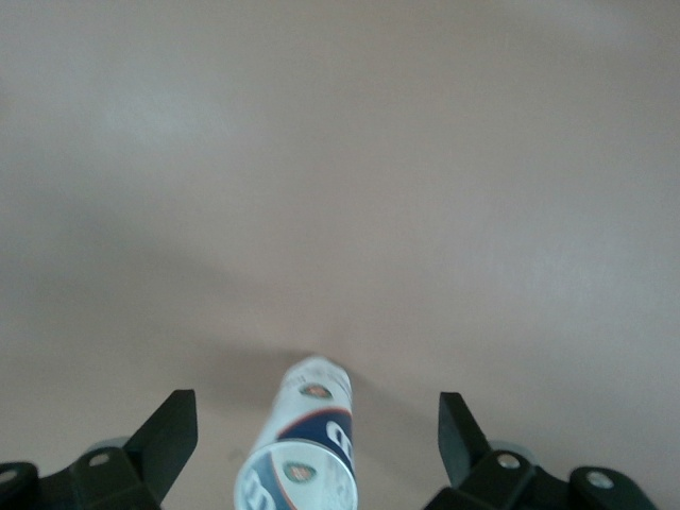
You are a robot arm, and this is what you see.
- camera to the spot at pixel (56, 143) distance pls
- In this image, the depth of the spot at pixel (56, 143) is roughly 0.446 metres.
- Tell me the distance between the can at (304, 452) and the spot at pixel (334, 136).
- The actual distance between the can at (304, 452) and the spot at pixel (334, 136) is close to 0.314 metres.
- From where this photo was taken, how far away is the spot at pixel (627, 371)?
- The camera sees the spot at pixel (627, 371) at a depth of 0.456 metres.
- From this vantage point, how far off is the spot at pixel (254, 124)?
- The distance from the camera to the spot at pixel (254, 124) is 0.440 metres.
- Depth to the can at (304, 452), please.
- From where the picture was taken, the can at (304, 452) is about 0.248 metres away.
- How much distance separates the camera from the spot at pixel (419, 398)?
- Along the camera's viewing axis, the spot at pixel (419, 398) is 0.463 metres out.
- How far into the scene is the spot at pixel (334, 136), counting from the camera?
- The camera is separated from the spot at pixel (334, 136) by 0.440 metres.
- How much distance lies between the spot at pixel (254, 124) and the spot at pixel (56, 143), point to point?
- As the crow flies, the spot at pixel (254, 124) to the spot at pixel (56, 143) is 0.219 metres.
